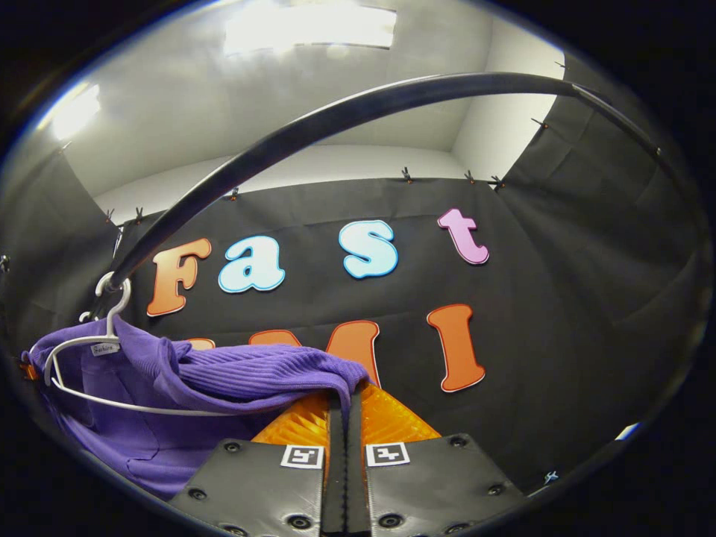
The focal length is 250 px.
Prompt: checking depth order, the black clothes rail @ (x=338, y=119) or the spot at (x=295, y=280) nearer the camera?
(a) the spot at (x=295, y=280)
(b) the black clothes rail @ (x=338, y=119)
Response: b

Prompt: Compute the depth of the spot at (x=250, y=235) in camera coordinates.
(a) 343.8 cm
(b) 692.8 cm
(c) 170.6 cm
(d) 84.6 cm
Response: d

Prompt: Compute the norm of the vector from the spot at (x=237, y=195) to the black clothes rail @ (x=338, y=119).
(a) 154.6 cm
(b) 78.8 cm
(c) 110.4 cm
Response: c

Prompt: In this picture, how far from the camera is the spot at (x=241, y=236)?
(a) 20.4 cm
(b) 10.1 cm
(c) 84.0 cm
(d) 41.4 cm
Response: c

